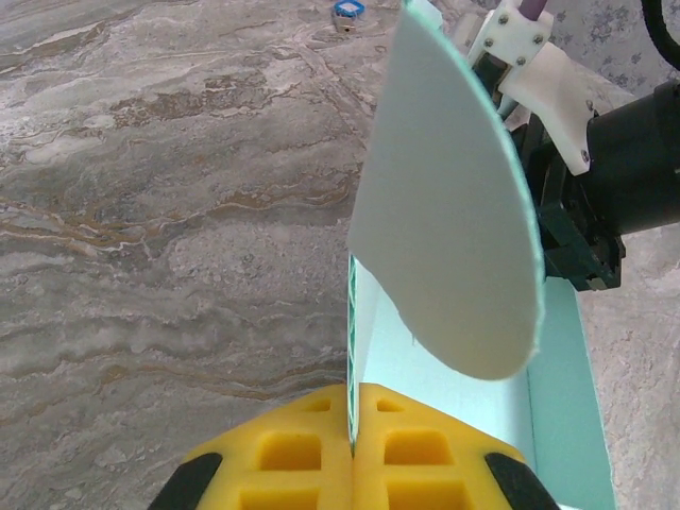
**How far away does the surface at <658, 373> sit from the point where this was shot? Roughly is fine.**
Around 27 cm.

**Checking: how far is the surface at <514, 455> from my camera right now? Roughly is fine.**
It's 6 cm away.

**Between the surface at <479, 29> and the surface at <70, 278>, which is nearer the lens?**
The surface at <479, 29> sits closer.

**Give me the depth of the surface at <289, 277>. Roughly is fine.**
Approximately 23 cm.

